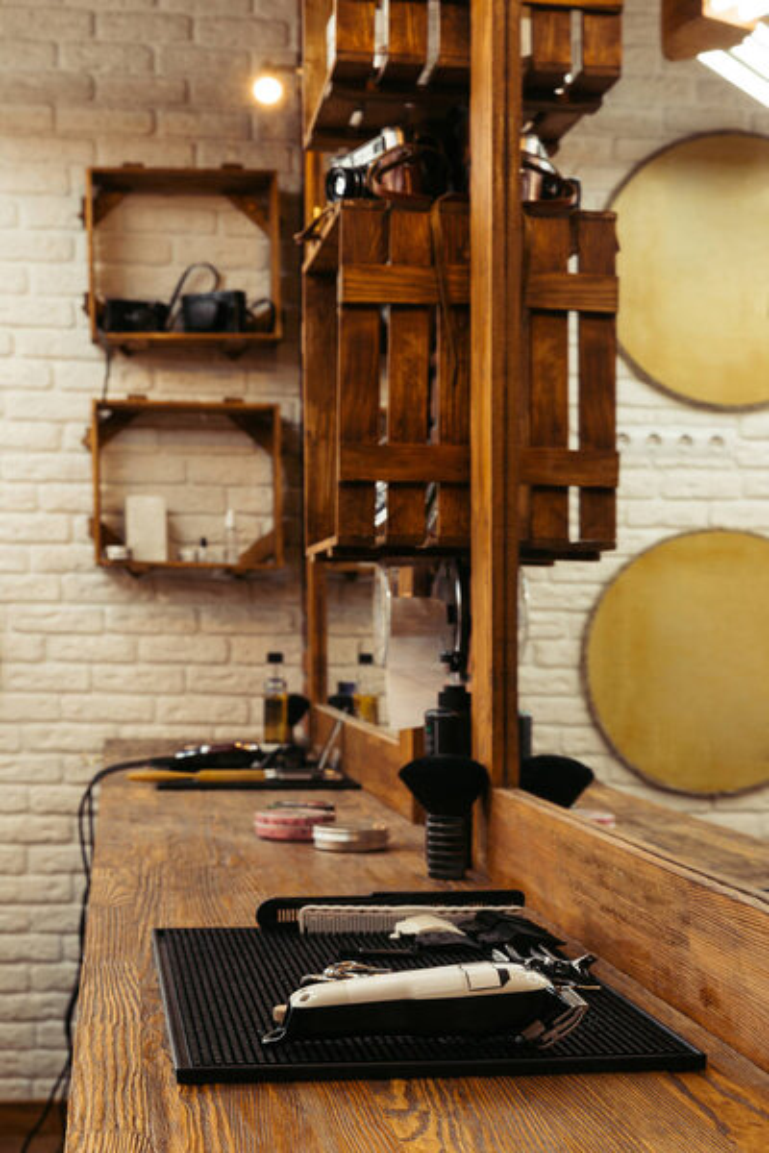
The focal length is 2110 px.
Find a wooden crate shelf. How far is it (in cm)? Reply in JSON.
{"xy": [389, 379], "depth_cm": 206.7}
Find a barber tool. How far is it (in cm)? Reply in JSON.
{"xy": [431, 1004], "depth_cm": 137.4}
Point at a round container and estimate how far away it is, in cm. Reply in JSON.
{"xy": [350, 838], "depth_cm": 204.8}
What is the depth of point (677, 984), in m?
1.483
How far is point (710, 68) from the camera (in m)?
1.454
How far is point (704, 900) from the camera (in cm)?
144.4
